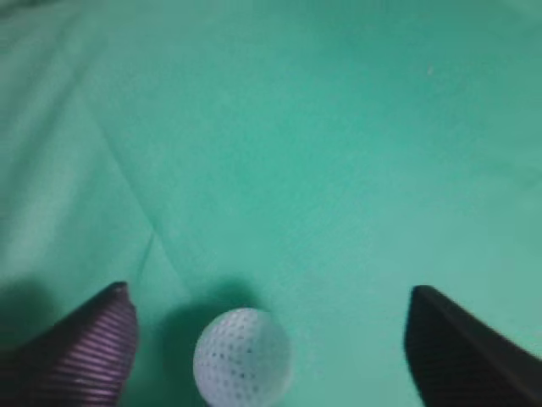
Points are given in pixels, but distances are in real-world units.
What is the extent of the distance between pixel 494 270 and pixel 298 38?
20.1cm

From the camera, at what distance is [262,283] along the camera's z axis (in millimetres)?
231

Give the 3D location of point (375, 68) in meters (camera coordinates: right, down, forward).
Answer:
(0.073, -0.086, 0.298)

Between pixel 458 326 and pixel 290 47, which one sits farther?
pixel 290 47

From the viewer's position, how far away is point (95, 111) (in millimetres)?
274

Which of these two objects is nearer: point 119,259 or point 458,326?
point 458,326

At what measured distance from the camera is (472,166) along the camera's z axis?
0.861ft

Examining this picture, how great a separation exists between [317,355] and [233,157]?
0.415 ft

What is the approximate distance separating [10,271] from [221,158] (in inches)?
5.19

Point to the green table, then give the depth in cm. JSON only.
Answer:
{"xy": [339, 153], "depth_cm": 26.7}

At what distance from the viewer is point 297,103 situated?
28.2cm

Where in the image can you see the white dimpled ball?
(243, 354)

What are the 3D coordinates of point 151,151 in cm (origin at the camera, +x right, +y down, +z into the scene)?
(-7.7, -2.3, 26.5)

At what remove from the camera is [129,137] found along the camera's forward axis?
268mm

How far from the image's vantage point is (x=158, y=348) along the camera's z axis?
210mm

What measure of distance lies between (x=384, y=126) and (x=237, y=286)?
5.57 inches

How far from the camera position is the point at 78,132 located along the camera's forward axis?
26.6 centimetres

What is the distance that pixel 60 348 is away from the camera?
7.9 centimetres

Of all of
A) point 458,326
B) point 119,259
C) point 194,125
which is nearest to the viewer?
point 458,326
